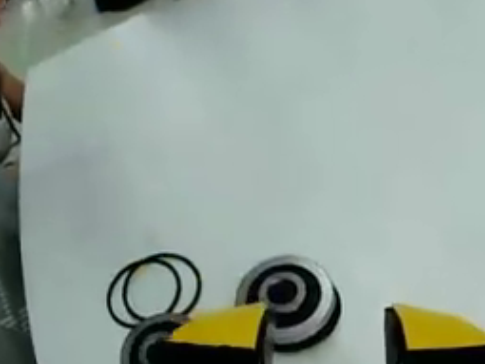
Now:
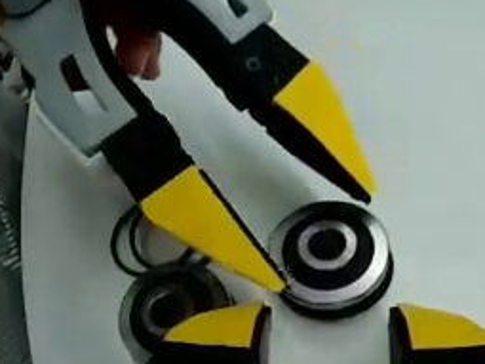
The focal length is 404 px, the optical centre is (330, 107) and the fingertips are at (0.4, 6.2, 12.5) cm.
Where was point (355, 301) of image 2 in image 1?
[309, 335]
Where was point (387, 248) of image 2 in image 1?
[333, 292]
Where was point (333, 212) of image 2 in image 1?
[287, 265]
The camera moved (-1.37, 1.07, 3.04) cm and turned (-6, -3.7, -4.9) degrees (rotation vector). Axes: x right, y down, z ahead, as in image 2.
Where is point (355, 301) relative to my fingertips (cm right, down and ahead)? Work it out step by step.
Same point in image 1: (309, 335)
Lens distortion: too large to triangulate
Estimated depth ≈ 12.2 cm
Right of the camera ≈ 0.8 cm
Down from the camera ≈ 6.4 cm
From the fingertips = (right, down, depth) - fingertips = (0.8, 6.4, 12.2) - (0.4, 6.2, 12.5) = (0.4, 0.2, -0.3) cm
Would closing now pinch that exact spot? yes
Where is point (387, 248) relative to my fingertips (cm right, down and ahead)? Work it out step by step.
Same point in image 1: (333, 292)
Lens distortion: too large to triangulate
Estimated depth ≈ 13.2 cm
Right of the camera ≈ 1.9 cm
Down from the camera ≈ 4.8 cm
From the fingertips = (right, down, depth) - fingertips = (1.9, 4.8, 13.2) - (0.4, 6.2, 12.5) = (1.5, -1.4, 0.7) cm
Would closing now pinch that exact spot? maybe
